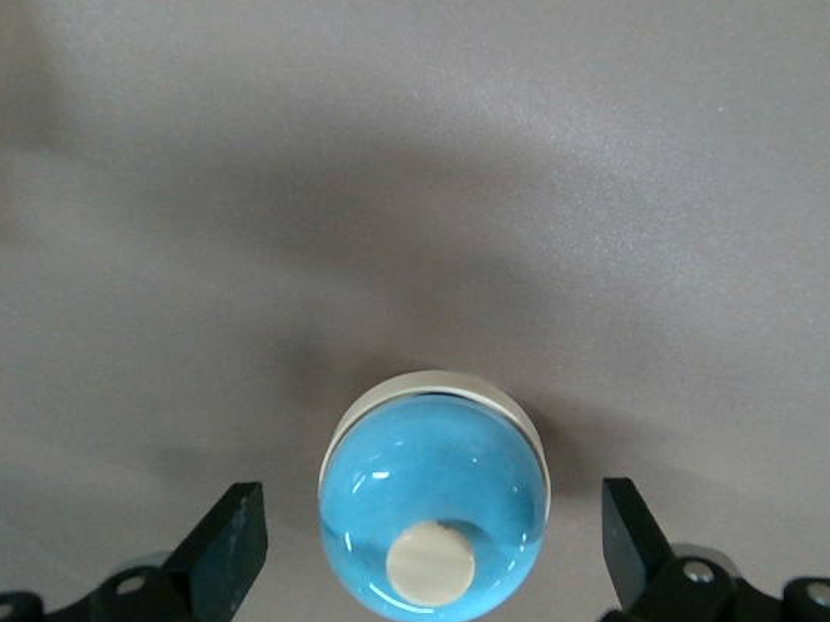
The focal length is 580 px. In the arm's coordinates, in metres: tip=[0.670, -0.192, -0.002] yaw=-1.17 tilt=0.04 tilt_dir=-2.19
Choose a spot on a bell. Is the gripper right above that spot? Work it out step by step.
Bell: at (431, 515)
Going straight down, the gripper lands at: (433, 490)
Error right in the picture ≈ 0.001 m
Error up in the picture ≈ 0.014 m (as if seen from straight overhead; perspective puts the point's pixel below the landing spot)
Picture right, in the arm's axes = (cos(yaw), sin(yaw)) = (cos(-1.17), sin(-1.17)) = (0.390, -0.921)
Picture up, in the arm's axes = (-sin(yaw), cos(yaw)) = (0.921, 0.390)
Move = error right * picture right + error up * picture up = 0.001 * (0.390, -0.921) + 0.014 * (0.921, 0.390) = (0.013, 0.005) m
New position = tip + move = (0.670, -0.192) + (0.013, 0.005) = (0.683, -0.187) m
Length of the move = sqrt(0.013^2 + 0.005^2) = 0.014 m
Lined up (within 0.02 m)? 0.014 < 0.02, so yes
